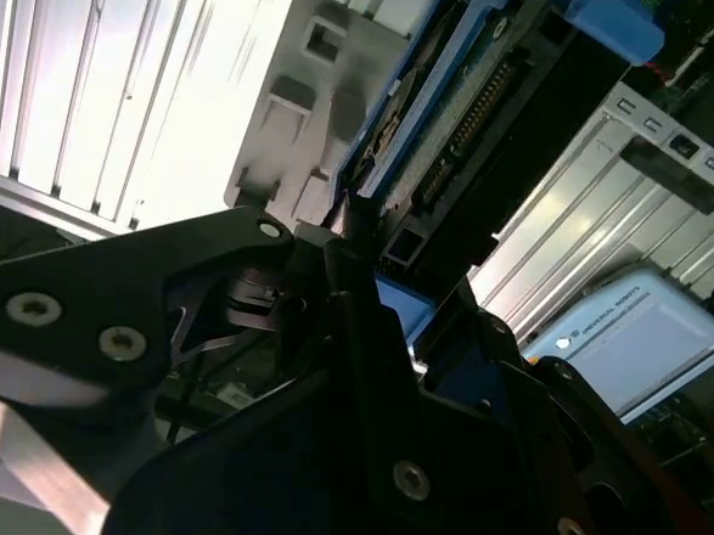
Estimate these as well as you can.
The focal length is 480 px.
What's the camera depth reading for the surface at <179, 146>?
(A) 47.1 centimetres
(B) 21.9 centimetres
A
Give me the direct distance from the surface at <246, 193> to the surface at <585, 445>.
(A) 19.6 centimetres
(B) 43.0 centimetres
B
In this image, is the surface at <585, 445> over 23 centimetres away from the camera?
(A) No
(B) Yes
A
